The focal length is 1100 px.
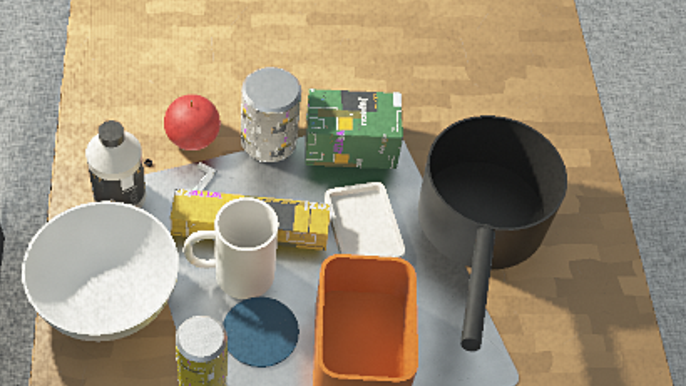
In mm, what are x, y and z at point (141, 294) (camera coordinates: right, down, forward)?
(-238, 120, 1289)

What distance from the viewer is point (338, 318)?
1297 millimetres

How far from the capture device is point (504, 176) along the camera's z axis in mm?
1436

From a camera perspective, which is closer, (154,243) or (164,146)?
(154,243)

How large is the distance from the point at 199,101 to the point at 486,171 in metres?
0.382

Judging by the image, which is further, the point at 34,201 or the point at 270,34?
the point at 34,201

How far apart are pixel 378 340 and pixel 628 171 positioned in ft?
4.329

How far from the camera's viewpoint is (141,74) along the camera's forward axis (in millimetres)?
1486

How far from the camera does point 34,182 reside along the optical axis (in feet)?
7.513

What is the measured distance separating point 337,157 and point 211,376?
0.377 m

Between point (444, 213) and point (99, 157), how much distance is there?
1.344 ft

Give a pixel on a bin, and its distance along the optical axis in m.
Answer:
(365, 333), 1.289 m

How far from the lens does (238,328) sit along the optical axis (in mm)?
1277

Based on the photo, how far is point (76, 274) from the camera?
4.251ft

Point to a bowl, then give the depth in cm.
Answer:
[101,271], 130.4 cm

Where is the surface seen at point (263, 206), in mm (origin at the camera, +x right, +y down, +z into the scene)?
(-91, 15, 1252)

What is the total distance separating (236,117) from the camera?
4.785ft

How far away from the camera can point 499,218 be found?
1.398 metres

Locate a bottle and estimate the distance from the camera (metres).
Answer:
(116, 166), 1.274 metres

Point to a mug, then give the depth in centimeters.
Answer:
[240,264], 123.8 centimeters
